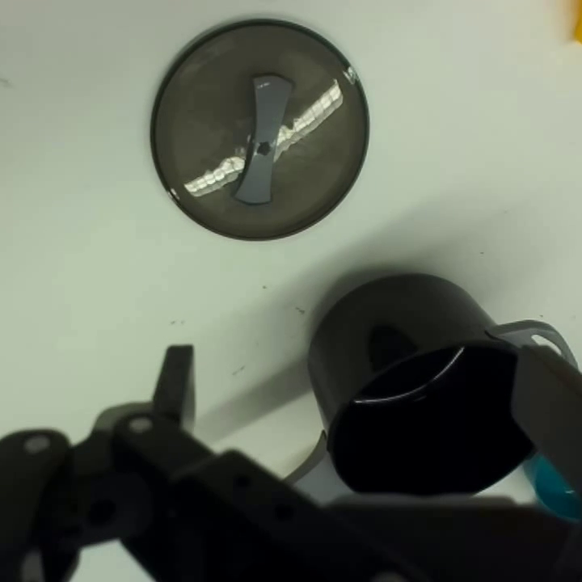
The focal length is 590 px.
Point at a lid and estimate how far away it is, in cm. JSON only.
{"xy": [259, 132], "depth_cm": 30.5}
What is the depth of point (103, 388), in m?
0.382
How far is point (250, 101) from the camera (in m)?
0.298
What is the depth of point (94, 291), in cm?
34.7
